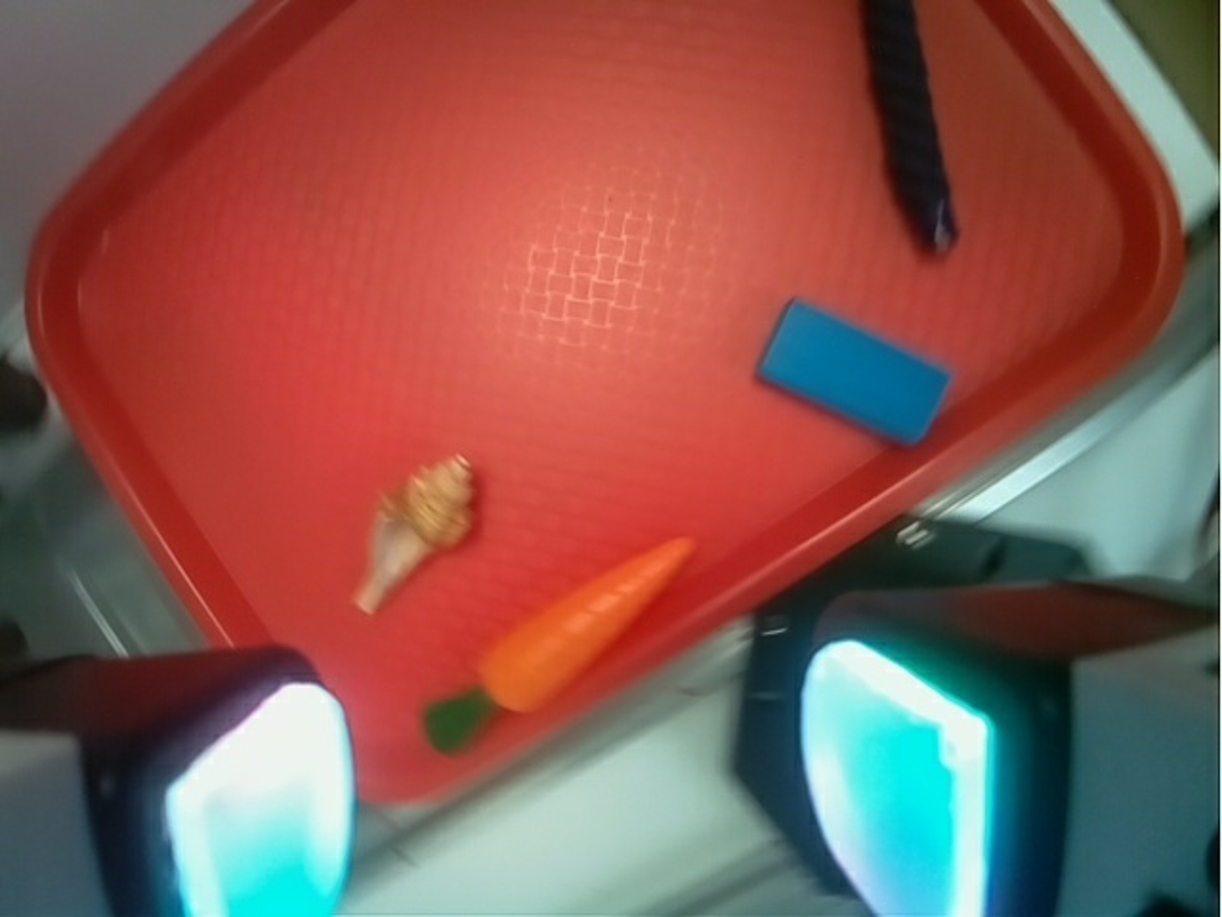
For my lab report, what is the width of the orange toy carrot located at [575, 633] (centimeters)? 2.7
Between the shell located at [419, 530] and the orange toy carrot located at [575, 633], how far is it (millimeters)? 68
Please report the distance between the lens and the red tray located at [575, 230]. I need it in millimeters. 238
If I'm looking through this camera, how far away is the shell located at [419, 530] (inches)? 9.1
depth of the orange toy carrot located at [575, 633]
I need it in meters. 0.226
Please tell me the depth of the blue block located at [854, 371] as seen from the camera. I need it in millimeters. 223
